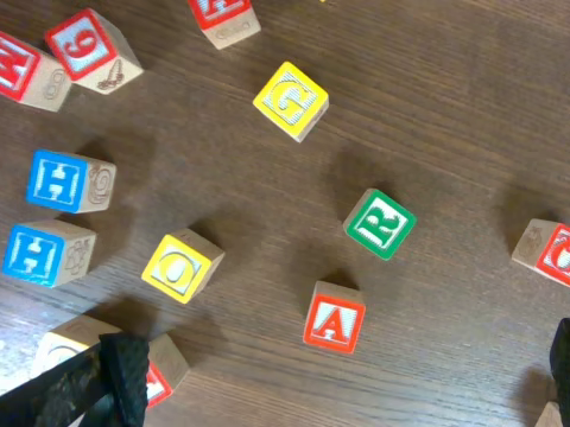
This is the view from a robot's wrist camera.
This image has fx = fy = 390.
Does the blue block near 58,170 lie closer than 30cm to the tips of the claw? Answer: yes
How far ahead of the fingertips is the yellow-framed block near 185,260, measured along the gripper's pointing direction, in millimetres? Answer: 113mm
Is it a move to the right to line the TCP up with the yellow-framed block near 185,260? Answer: no
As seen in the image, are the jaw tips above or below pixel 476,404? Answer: above
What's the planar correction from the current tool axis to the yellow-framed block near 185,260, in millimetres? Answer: left 85mm / down 47mm
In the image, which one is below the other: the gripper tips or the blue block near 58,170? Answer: the gripper tips
